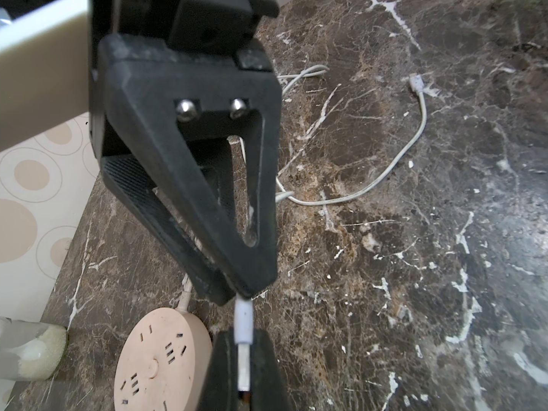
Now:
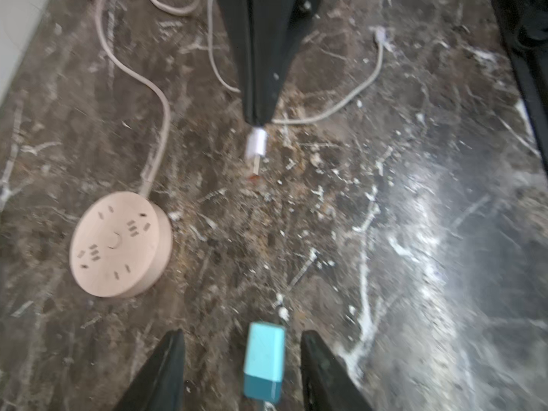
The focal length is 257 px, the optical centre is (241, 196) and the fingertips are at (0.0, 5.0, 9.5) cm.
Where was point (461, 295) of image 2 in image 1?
out of view
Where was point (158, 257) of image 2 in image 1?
[194, 392]
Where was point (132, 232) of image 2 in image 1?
[170, 358]
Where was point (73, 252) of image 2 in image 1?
[116, 383]
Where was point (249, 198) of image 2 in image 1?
[295, 301]
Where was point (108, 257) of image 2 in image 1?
[147, 390]
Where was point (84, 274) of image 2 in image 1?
out of view
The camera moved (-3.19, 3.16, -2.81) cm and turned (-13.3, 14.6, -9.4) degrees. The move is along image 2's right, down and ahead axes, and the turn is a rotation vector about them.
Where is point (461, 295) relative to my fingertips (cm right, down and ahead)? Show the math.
Same point in image 1: out of view, so can't triangulate
Depth ≈ 20.4 cm
Right of the camera ≈ 17.6 cm
Down from the camera ≈ 7.5 cm
Offset = (right, down, depth) − fingertips = (17.6, 7.5, 20.4) − (0.0, 5.0, 9.5) = (17.6, 2.5, 10.9) cm
Between the fingers? no
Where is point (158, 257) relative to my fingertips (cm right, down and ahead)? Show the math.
Same point in image 1: (194, 392)
Lens distortion: small, but non-square pixels can throw off triangulation
Depth ≈ 25.3 cm
Right of the camera ≈ -8.1 cm
Down from the camera ≈ 5.7 cm
Offset = (right, down, depth) − fingertips = (-8.1, 5.7, 25.3) − (0.0, 5.0, 9.5) = (-8.1, 0.7, 15.8) cm
Between the fingers? no
